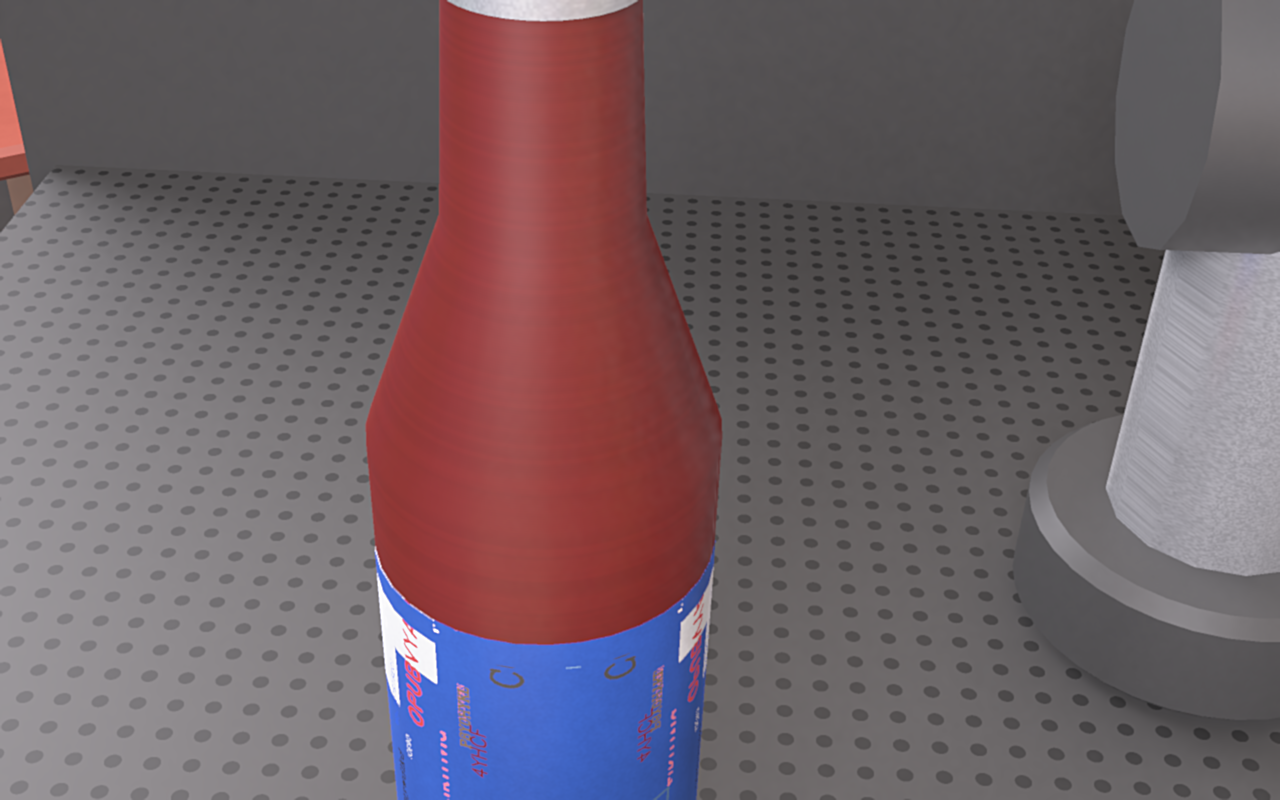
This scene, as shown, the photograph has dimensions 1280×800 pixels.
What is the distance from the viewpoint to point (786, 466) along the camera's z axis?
18.95 inches

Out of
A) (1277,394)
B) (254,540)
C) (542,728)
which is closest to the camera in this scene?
(542,728)

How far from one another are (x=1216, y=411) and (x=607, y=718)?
0.614 feet

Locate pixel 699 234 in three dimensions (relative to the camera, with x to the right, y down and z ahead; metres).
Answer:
(0.023, -0.065, 0.604)

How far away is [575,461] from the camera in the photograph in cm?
23.3

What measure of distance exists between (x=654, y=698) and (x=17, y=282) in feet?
1.257

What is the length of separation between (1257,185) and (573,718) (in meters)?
0.182

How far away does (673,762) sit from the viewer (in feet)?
0.924

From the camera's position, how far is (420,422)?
238 millimetres

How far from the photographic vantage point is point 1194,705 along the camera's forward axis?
39.2 centimetres

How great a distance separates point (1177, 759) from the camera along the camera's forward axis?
0.386 m

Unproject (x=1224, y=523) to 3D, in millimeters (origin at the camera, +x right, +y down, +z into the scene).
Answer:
(145, 31, 384)

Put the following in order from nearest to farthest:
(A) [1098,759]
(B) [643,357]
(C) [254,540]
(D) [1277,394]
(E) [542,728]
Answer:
(B) [643,357]
(E) [542,728]
(D) [1277,394]
(A) [1098,759]
(C) [254,540]

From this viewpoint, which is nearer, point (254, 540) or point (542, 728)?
point (542, 728)

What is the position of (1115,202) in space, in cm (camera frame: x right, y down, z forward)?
(19.2, -8.0, 62.4)

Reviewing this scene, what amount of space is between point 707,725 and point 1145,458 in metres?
0.130

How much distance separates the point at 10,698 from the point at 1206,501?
0.999ft

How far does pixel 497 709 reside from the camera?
258 mm

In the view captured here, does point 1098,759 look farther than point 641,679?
Yes

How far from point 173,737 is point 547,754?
15.7cm

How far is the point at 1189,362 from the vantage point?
14.58 inches

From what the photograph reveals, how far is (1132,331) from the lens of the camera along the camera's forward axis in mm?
553
